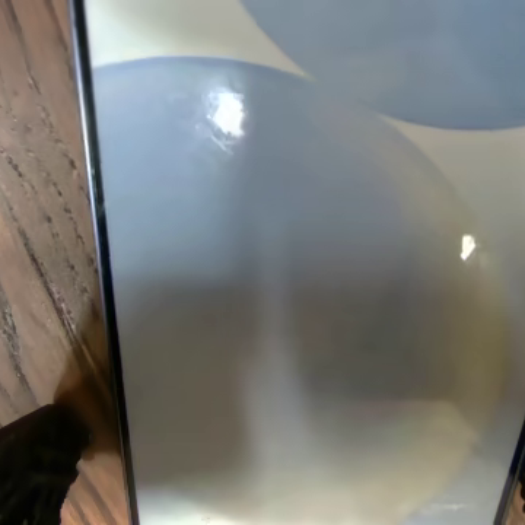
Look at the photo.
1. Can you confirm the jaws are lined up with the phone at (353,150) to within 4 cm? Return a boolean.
False
